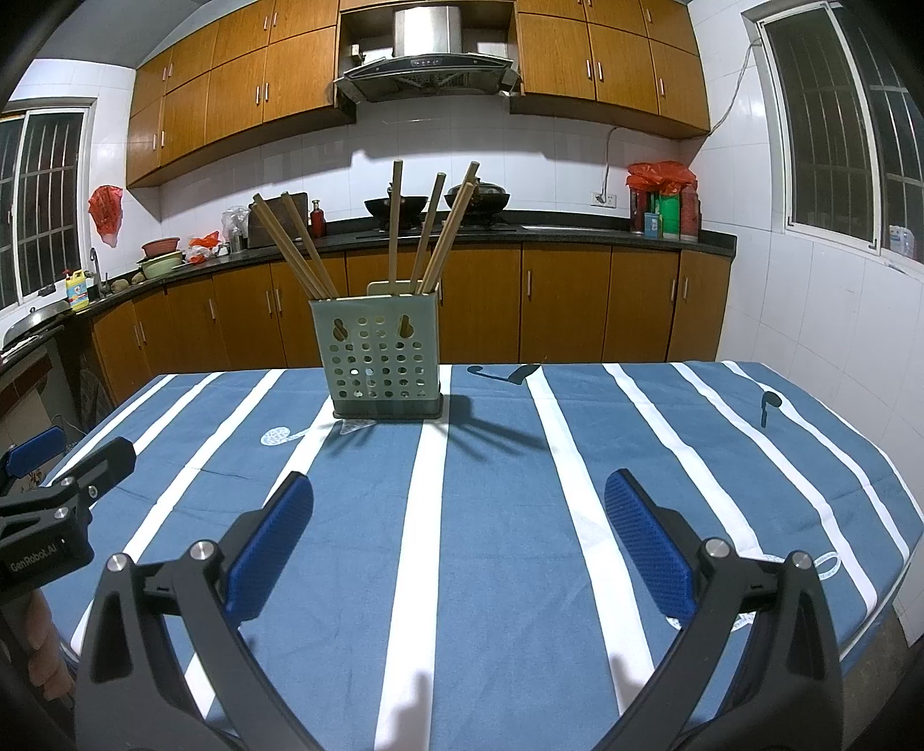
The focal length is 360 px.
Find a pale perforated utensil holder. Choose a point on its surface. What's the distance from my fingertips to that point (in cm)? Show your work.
Where the fingertips would meet: at (462, 474), depth ≈ 12.9 cm
Pale perforated utensil holder: at (380, 340), depth ≈ 35.5 cm
Ahead = object depth − fingertip depth = 35.5 − 12.9 = 22.6 cm
Right of the fingertips ≈ -8.2 cm
Down from the fingertips ≈ -7.3 cm
Distance = √(ahead² + right² + down²) = √(22.6² + (-8.2)² + (-7.3)²) = 25.1 cm
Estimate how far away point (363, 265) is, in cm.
143.2
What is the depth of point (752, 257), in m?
1.22
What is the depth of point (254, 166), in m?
1.67
